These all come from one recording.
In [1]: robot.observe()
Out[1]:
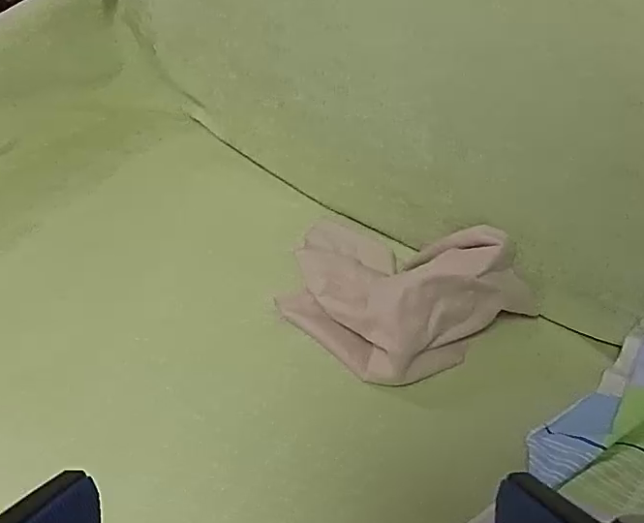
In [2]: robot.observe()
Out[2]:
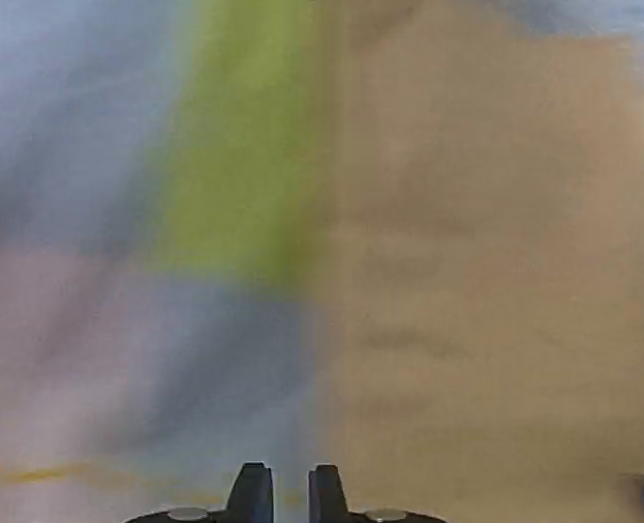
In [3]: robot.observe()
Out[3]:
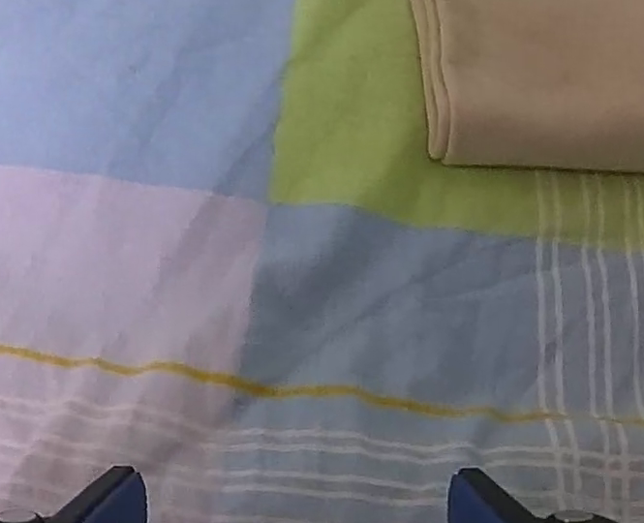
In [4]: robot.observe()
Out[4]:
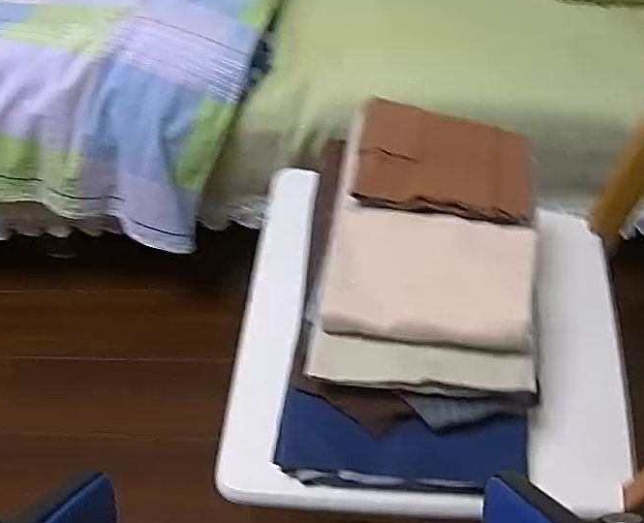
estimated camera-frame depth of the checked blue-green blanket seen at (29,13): 39.5 inches
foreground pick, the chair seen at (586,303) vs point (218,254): The chair seen at (586,303)
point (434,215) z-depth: 24.3 inches
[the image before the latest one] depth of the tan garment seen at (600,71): 10.2 inches
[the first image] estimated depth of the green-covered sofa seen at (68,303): 29.6 inches
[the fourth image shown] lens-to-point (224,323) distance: 48.6 inches
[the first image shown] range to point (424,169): 26.4 inches
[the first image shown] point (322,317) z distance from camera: 28.8 inches
